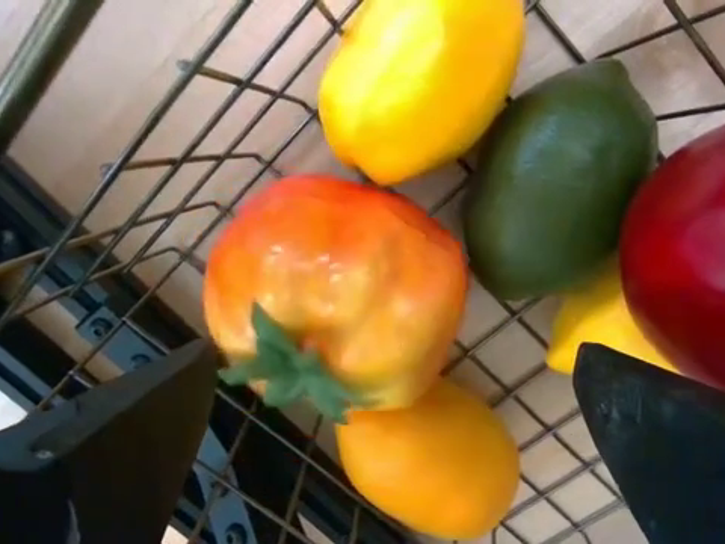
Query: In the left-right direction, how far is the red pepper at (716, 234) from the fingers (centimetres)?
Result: right 6.6 cm
